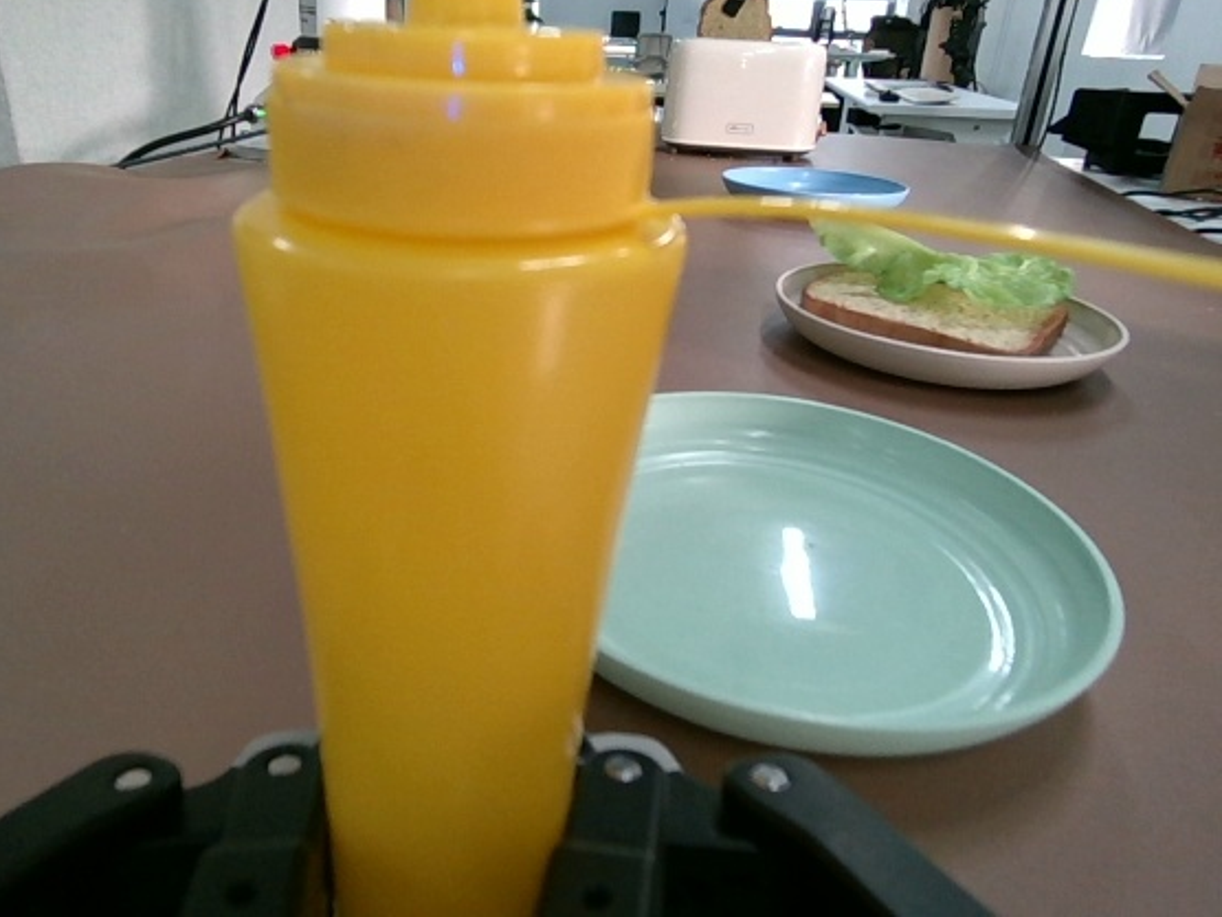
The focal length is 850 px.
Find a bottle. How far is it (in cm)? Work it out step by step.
Location: (456, 458)
Opposite edges: (270, 421), (657, 361)
Apparent size = √((657 - 270)² + (421 - 361)²) = 392 px
Actual size ≈ 4.1 cm
Depth = focal length · actual size / apparent size = 850 · 4.1 / 392 = 8.9 cm
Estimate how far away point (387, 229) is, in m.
0.08
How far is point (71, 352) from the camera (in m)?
0.47
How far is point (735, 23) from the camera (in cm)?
123.6
